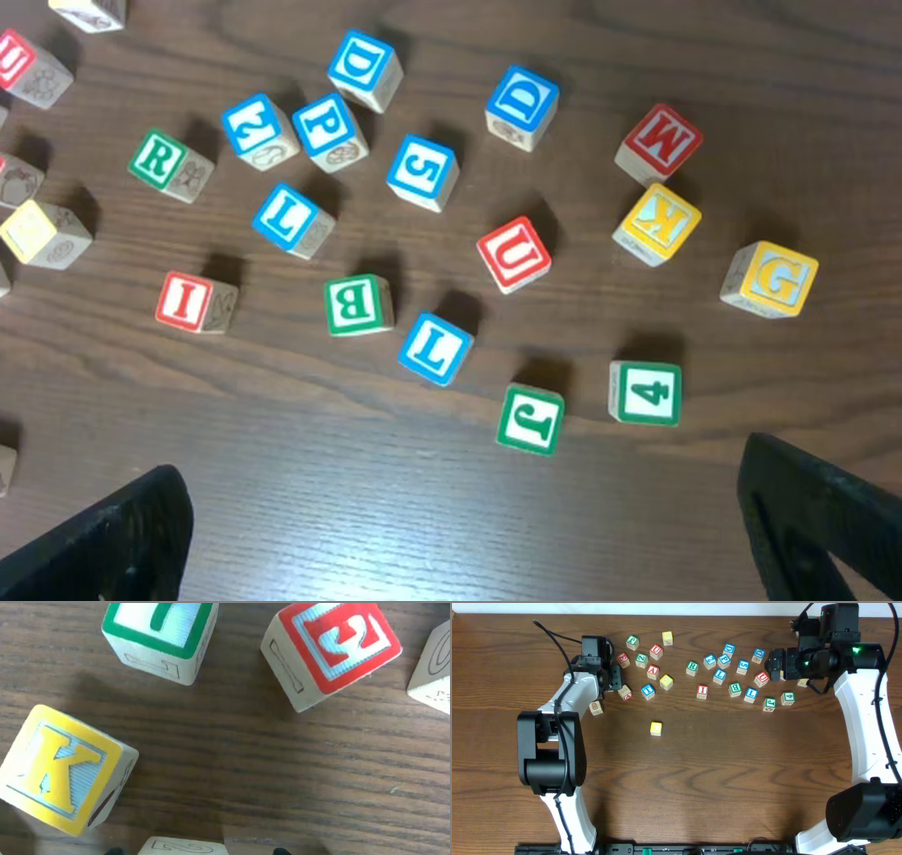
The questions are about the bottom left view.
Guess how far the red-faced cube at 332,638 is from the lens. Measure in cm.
10.6 centimeters
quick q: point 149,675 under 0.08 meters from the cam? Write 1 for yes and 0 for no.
0
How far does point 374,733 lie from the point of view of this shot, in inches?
5.3 inches
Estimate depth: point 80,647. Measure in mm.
129 millimeters
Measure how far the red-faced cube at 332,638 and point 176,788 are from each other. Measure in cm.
7.4 centimeters
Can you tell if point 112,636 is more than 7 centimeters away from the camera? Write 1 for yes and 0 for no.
1
